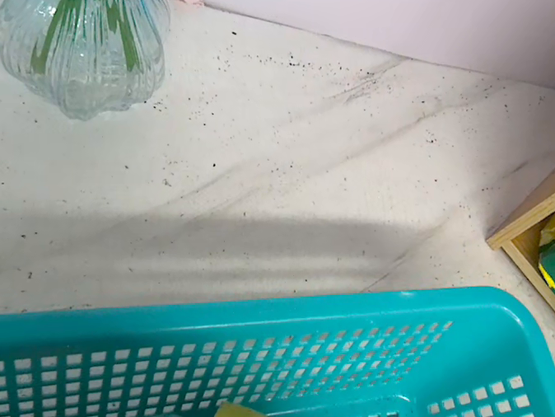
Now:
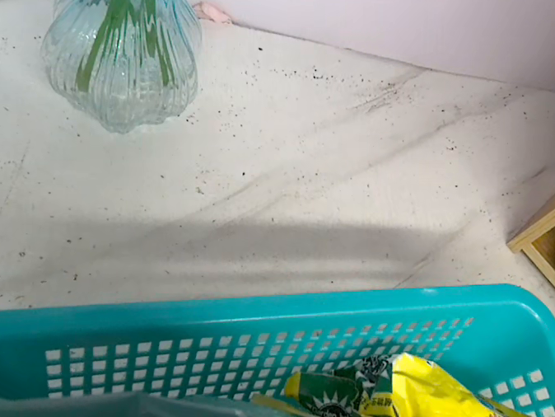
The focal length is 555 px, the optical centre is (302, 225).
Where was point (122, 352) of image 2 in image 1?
[74, 362]
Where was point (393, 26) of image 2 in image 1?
[373, 13]
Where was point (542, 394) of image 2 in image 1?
[522, 401]
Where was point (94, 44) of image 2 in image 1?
[51, 22]
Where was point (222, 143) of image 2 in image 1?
[192, 132]
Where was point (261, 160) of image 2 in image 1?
[233, 151]
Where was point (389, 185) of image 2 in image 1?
[367, 178]
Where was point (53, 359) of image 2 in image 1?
out of view
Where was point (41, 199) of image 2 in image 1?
out of view
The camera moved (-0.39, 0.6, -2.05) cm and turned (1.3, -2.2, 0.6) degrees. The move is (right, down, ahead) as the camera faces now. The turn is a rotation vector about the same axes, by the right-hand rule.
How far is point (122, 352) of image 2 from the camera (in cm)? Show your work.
Same point in image 1: (74, 362)
Lens distortion: small, but non-square pixels can throw off triangulation
Estimated depth ≈ 27.9 cm
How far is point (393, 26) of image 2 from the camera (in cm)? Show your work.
Same point in image 1: (373, 13)
Lens distortion: small, but non-square pixels can throw off triangulation
Estimated depth ≈ 54.3 cm
